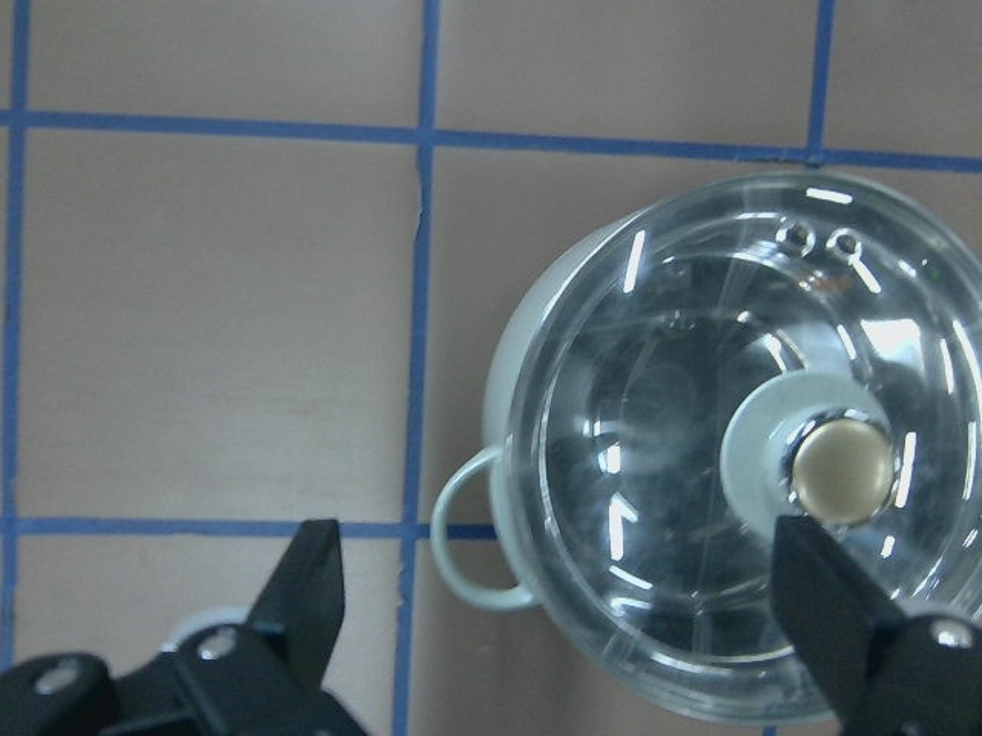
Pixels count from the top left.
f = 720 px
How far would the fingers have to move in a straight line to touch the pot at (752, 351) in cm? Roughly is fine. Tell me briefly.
28 centimeters from the fingertips.
